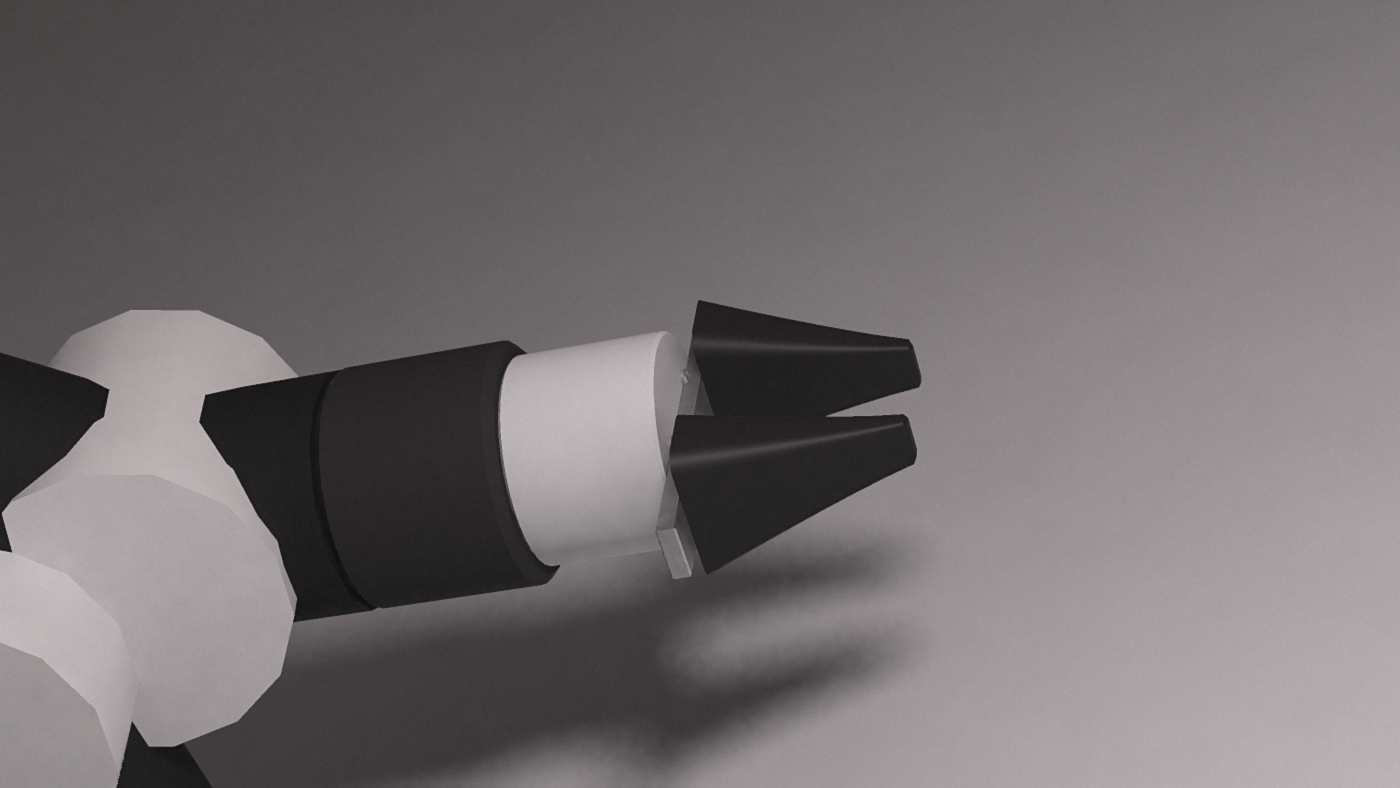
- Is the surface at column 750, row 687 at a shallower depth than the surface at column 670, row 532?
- Nope
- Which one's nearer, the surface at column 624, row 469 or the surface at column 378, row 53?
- The surface at column 624, row 469
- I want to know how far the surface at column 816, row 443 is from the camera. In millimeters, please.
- ~732 mm
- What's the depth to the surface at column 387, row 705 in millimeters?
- ~974 mm
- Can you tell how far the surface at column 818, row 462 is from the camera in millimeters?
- ~734 mm
